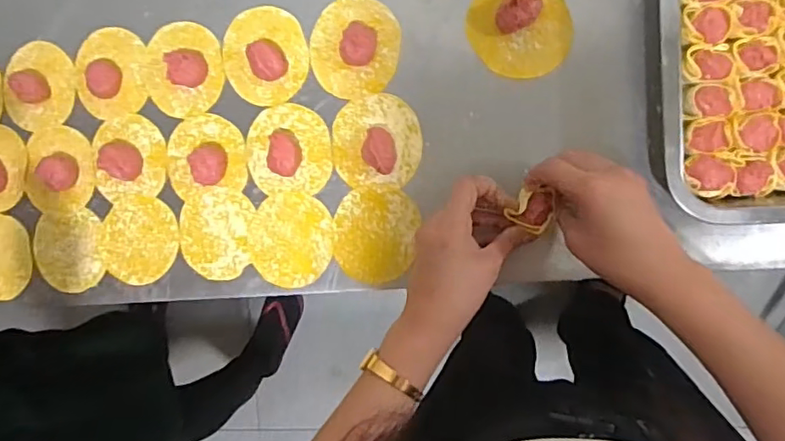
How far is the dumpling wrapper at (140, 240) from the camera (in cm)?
54.9
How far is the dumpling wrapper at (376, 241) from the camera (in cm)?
51.0
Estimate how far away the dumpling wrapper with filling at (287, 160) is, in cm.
51.0
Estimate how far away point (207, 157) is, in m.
0.515
